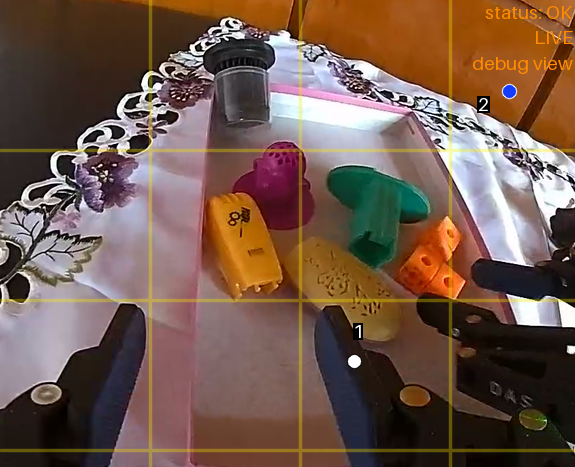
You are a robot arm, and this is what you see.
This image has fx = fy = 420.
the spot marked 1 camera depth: 3.7 inches
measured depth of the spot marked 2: 21.1 inches
